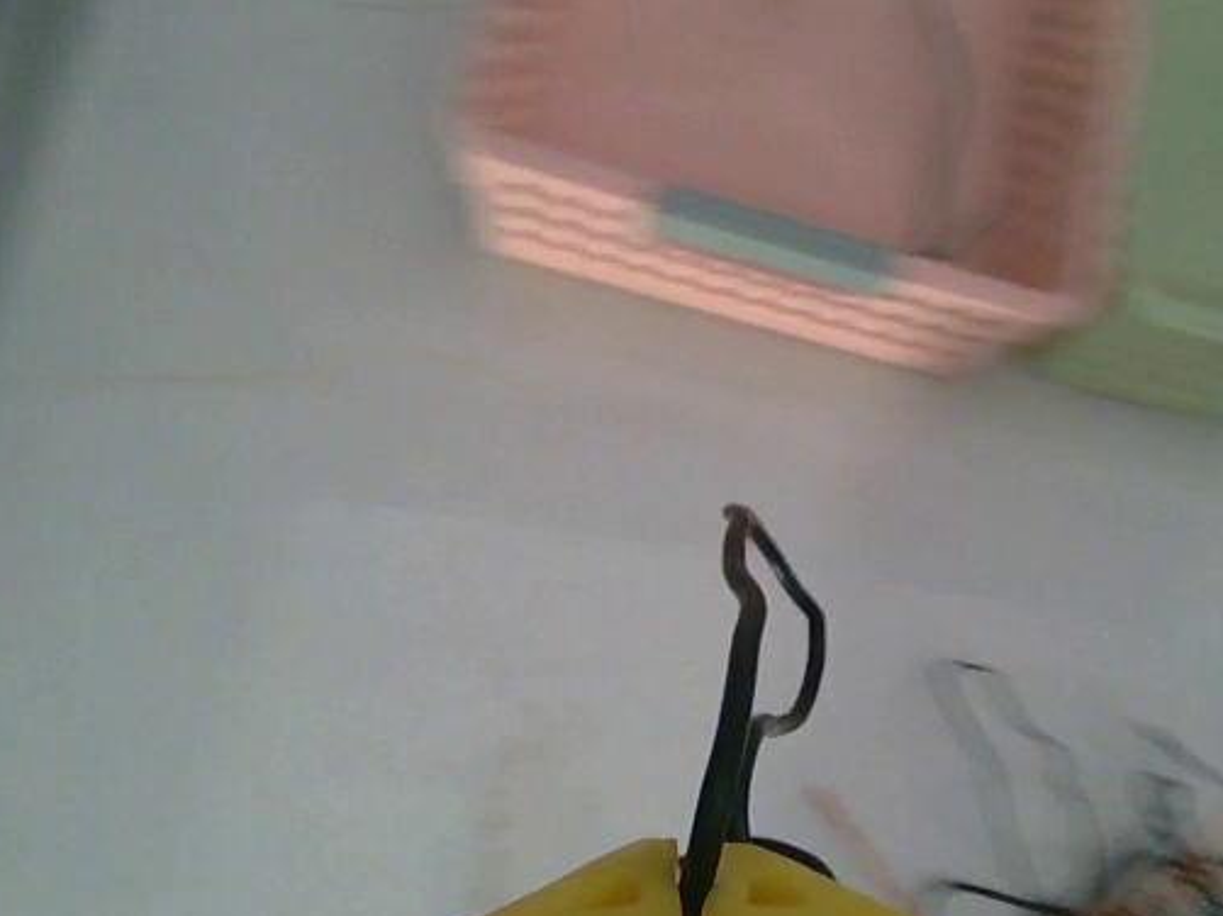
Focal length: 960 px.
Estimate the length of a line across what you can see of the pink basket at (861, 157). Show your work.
True size ≈ 21.6 cm
Opposite edges: (461, 164), (1121, 164)
Size in pixels = 1121 − 461 = 660 px
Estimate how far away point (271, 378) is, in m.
0.335
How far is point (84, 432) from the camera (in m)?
0.319
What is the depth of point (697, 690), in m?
0.336
